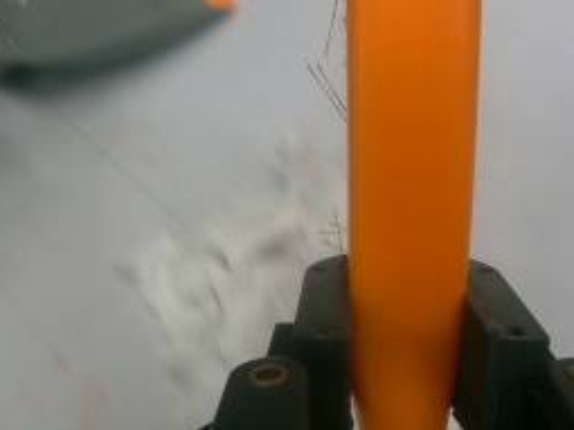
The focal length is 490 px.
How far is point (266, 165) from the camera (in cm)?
27.7
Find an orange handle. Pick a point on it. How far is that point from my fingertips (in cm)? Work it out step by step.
Where the fingertips would meet: pixel (393, 298), depth ≈ 11.2 cm
Orange handle: pixel (413, 37), depth ≈ 7.7 cm
Forward = object depth − fingertip depth = 7.7 − 11.2 = -3.5 cm
Right of the fingertips ≈ 0.0 cm
Down from the fingertips ≈ -4.3 cm
Straight-line distance = √(forward² + right² + down²) = √((-3.5)² + 0.0² + (-4.3)²) = 5.5 cm
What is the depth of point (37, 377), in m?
0.244
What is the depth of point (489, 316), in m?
0.081
